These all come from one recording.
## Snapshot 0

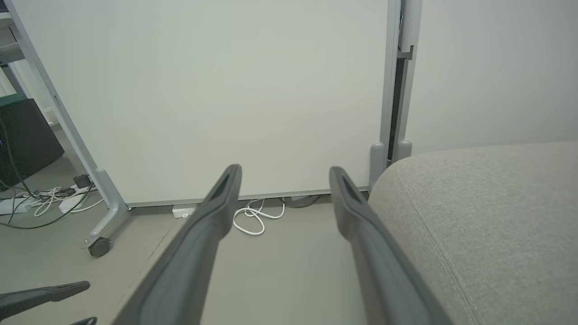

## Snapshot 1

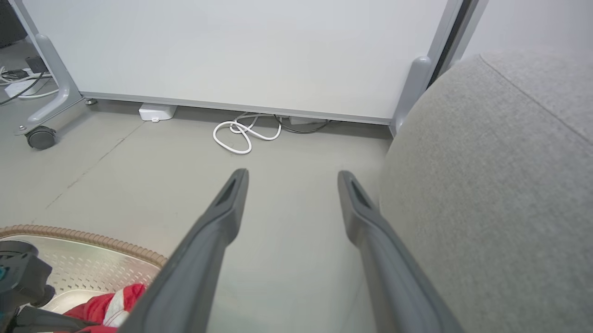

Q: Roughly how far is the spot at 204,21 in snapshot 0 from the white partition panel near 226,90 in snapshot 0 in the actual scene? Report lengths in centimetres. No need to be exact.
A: 17
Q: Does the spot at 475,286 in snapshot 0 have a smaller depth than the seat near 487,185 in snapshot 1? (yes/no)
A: No
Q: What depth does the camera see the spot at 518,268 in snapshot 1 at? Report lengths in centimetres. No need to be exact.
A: 11
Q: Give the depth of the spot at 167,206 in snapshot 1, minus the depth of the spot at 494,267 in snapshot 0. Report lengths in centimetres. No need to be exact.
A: 28
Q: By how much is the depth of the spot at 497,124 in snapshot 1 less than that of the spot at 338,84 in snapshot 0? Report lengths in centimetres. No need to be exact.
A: 44
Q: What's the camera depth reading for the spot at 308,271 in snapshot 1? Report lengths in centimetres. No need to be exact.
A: 39
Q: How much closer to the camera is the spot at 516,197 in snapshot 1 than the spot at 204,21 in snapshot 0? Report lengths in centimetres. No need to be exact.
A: 41
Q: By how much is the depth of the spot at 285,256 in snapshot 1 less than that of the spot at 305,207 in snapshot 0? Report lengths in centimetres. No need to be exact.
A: 42
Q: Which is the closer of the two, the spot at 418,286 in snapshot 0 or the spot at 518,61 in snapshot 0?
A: spot at 418,286 in snapshot 0
